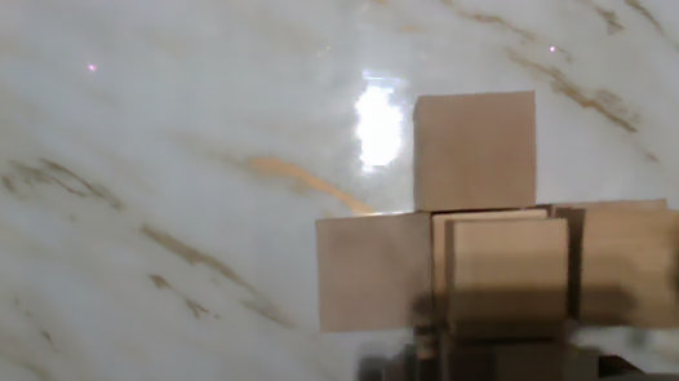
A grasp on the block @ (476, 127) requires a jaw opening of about 6.0 cm.
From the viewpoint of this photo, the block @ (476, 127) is 29.0 cm away.
